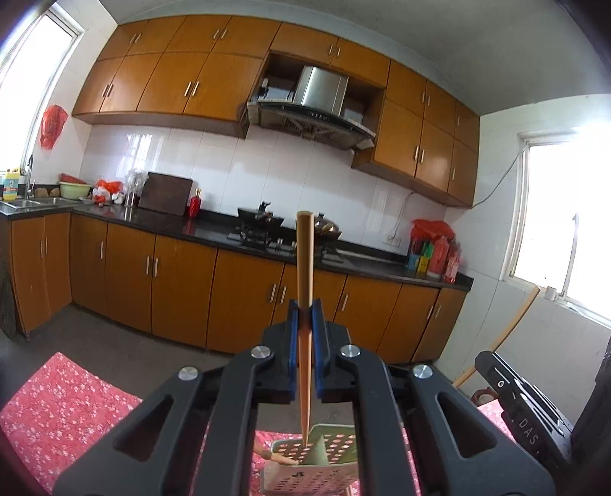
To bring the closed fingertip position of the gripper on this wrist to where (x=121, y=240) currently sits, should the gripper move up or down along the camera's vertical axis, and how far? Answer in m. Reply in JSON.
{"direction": "up", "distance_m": 0.083}

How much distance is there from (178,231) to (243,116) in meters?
0.818

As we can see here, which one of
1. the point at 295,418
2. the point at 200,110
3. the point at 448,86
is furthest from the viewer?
the point at 448,86

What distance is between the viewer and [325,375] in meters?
0.070

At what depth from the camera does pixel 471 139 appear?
1579mm

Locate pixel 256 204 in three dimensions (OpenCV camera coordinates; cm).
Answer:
(-36.6, -33.8, 171.9)

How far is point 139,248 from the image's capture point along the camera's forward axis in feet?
3.593

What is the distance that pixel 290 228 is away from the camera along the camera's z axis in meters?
1.776

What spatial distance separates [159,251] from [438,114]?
2.241 m

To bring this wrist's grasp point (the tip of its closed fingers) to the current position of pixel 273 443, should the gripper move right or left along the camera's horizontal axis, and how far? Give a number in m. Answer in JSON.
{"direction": "left", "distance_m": 0.039}

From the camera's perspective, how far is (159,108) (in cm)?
112.6

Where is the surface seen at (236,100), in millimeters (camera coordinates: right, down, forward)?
(-432, -940, 1219)

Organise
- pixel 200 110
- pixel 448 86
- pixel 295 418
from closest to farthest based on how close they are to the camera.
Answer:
pixel 295 418
pixel 200 110
pixel 448 86

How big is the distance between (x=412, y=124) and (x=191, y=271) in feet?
5.924

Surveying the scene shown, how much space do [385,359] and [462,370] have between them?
706 millimetres

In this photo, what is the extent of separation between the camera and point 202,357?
1.253m

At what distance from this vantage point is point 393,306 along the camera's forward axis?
4.795 ft

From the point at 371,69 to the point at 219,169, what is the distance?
1.393 m

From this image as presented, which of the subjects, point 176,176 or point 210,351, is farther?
point 176,176

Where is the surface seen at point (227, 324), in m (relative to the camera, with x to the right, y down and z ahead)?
(-0.458, 0.445, 1.282)

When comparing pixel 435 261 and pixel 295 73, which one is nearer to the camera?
pixel 295 73

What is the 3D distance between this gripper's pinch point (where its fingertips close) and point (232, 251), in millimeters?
1140

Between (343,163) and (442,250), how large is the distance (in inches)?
42.29

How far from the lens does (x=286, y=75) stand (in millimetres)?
1493

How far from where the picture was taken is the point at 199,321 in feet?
4.088

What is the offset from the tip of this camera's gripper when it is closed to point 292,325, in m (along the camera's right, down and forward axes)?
(-0.005, -0.003, -0.035)

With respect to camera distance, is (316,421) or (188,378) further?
(316,421)
